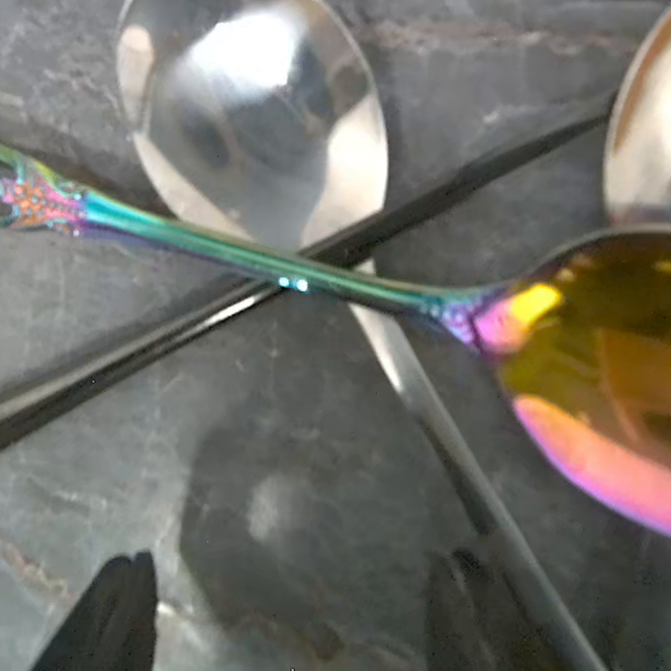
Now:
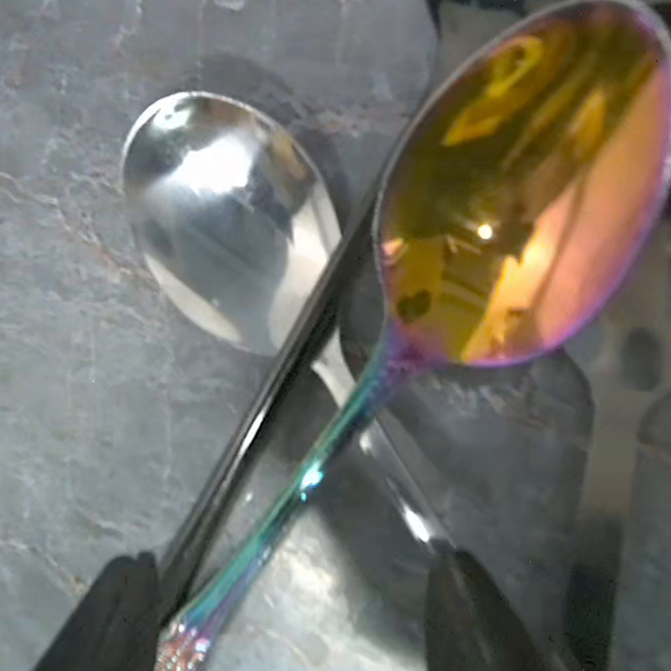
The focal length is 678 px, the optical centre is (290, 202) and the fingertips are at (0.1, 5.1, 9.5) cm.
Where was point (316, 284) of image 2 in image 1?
[362, 218]
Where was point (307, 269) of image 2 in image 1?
[350, 184]
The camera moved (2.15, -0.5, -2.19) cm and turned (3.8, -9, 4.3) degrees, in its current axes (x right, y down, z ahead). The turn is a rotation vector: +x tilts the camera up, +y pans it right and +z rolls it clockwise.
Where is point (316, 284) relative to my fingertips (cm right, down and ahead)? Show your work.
In image 1: (362, 218)
Lens distortion: small
With the camera's turn undone = (362, 218) rotated by (-3.8, 9, -4.3) degrees = (476, 255)
Shift in x = 476 - 316 = 160 px
Pixels from centre = 476 - 290 = 186 px
Depth = (focal length * move right - pixels from centre * move ahead) / shift = (678 * 2.15 - 186 * (-2.19)) / 160 = (1457.7 - (-407.34)) / 160 = 1865.04 / 160 = 11.7 cm
Right of the camera = (x - centre x) * depth / focal length = (316 - 290) * 11.7 / 678 = 0.4 cm
Down from the camera = (y - centre y) * depth / focal length = (284 - 202) * 11.7 / 678 = 1.4 cm
Offset = (right, down, depth) - fingertips = (0.4, 1.4, 11.7) - (0.1, 5.1, 9.5) = (0.3, -3.7, 2.2) cm
Would the fingertips close on that exact spot? no
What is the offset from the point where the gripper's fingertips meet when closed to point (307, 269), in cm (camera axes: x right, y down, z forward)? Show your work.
In image 1: (350, 184)
Lens distortion: small
With the camera's turn undone = (350, 184) rotated by (-3.8, 9, -4.3) degrees = (460, 221)
Shift in x = 460 - 307 = 153 px
Pixels from centre = 460 - 290 = 170 px
Depth = (focal length * move right - pixels from centre * move ahead) / shift = (678 * 2.15 - 170 * (-2.19)) / 153 = (1457.7 - (-372.3)) / 153 = 1830 / 153 = 12.0 cm
Right of the camera = (x - centre x) * depth / focal length = (307 - 290) * 12.0 / 678 = 0.3 cm
Down from the camera = (y - centre y) * depth / focal length = (269 - 202) * 12.0 / 678 = 1.2 cm
Offset = (right, down, depth) - fingertips = (0.3, 1.2, 12.0) - (0.1, 5.1, 9.5) = (0.2, -3.9, 2.5) cm
Would the fingertips close on that exact spot? no
